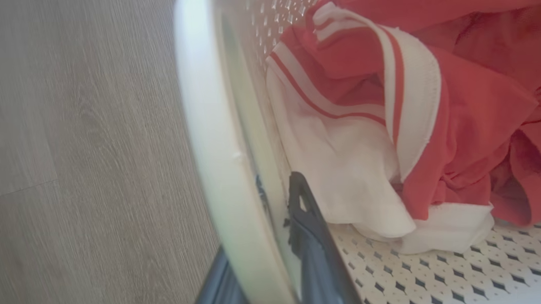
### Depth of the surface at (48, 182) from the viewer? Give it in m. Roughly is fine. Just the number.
0.39

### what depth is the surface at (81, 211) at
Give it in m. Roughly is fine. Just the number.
0.39

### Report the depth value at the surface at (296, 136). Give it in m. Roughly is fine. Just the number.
0.15

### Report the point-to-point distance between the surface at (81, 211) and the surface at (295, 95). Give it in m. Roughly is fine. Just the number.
0.41

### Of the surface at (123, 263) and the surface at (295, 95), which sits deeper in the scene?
surface at (123, 263)

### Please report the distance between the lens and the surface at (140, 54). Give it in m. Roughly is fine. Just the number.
0.39

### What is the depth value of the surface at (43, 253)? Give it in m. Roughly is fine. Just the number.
0.39

